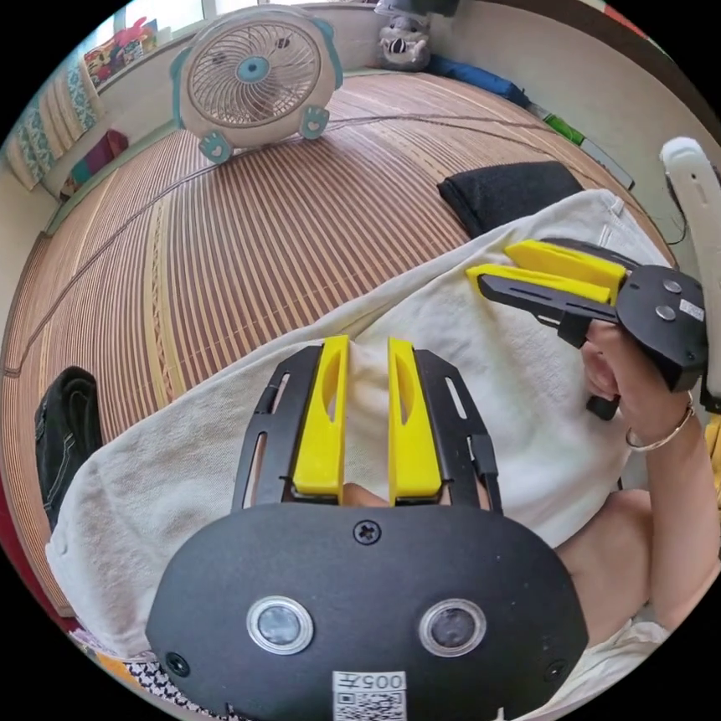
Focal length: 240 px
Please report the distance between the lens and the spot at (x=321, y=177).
32.8 centimetres
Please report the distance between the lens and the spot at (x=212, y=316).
25.1 centimetres
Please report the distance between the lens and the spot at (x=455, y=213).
30.0 centimetres
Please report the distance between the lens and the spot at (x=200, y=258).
27.5 centimetres
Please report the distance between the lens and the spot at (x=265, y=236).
28.6 centimetres
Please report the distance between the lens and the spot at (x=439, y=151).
35.8 centimetres
